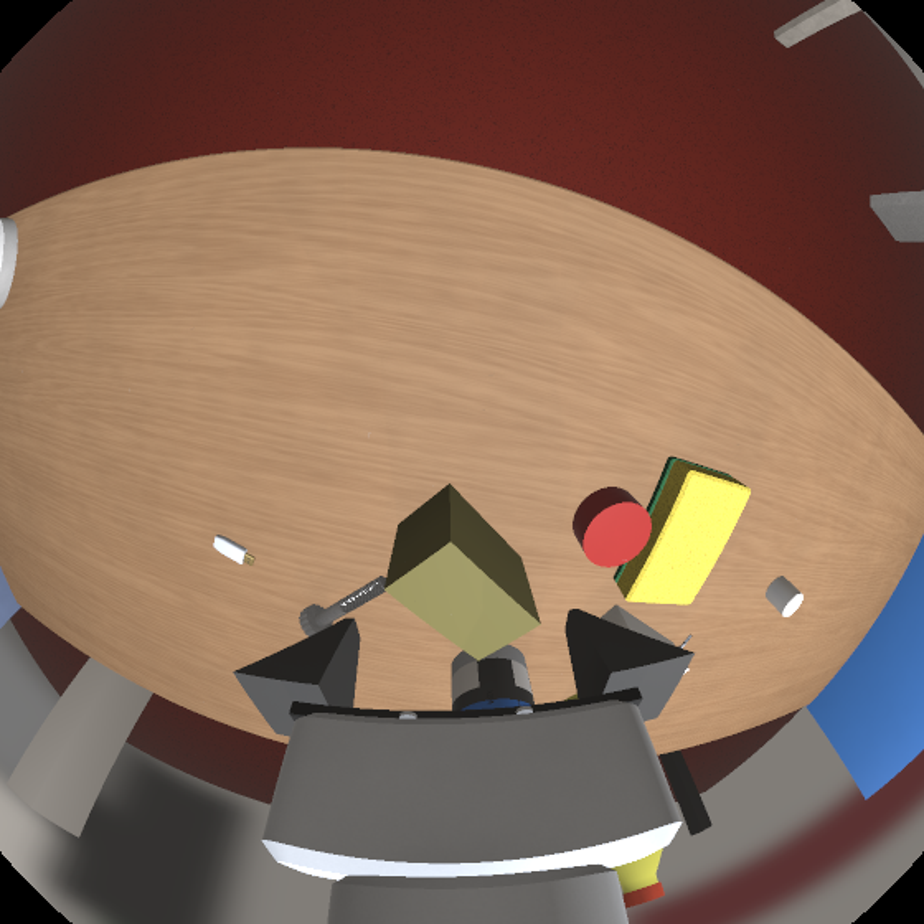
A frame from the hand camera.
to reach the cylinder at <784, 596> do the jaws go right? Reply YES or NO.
YES

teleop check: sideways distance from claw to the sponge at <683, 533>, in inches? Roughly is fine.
Right by 5 in

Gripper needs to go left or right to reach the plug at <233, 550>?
Left

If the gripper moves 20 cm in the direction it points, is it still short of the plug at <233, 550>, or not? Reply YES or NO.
NO

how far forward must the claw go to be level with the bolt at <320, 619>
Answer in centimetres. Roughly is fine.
6 cm

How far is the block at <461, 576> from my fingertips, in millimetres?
22 mm

